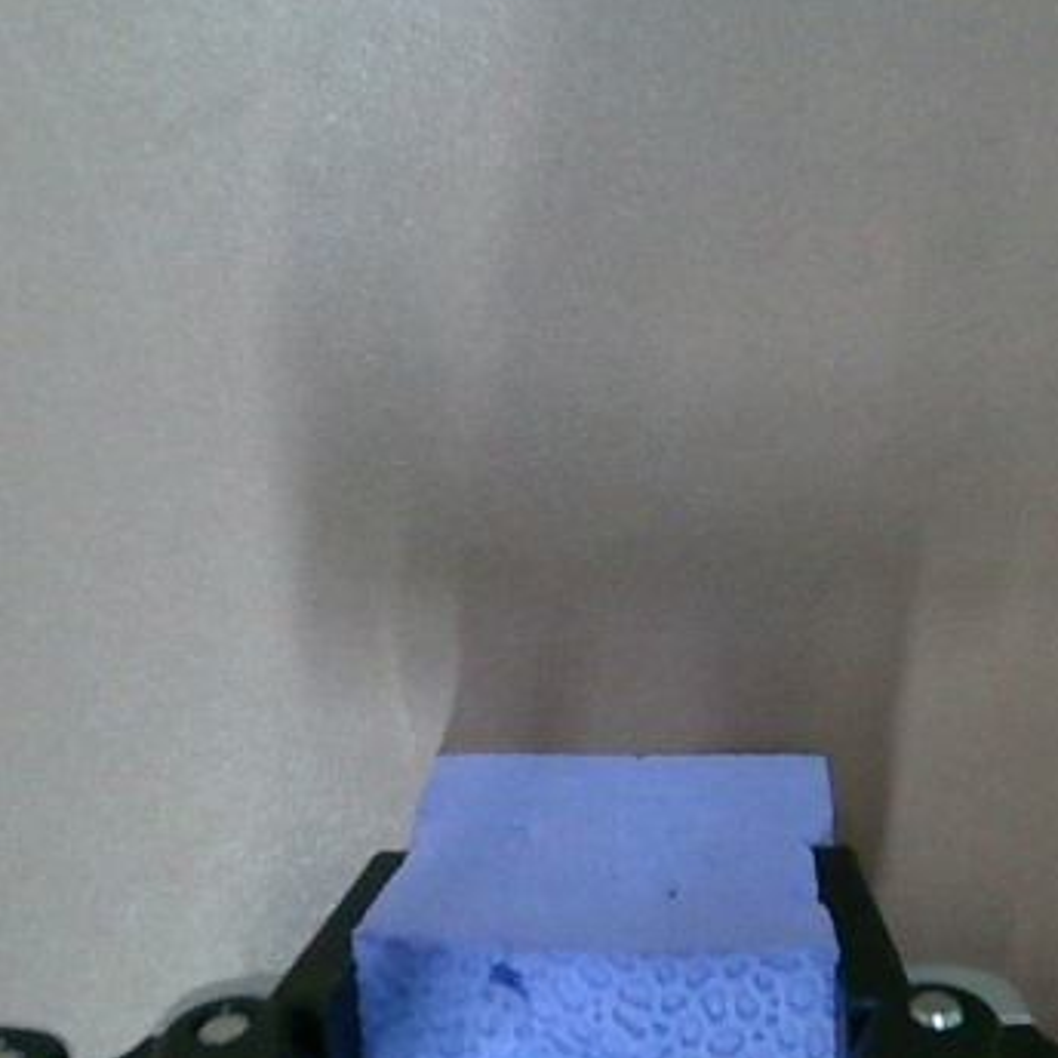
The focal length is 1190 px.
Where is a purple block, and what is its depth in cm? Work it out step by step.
Location: (601, 939)
Edge pixels: (361, 978), (835, 978)
Apparent size = 835 - 361 = 474 px
True size ≈ 5.0 cm
Depth = focal length · true size / apparent size = 1190 · 5.0 / 474 = 12.6 cm
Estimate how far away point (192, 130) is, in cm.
16.2
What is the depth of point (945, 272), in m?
0.176
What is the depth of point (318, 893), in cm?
18.1
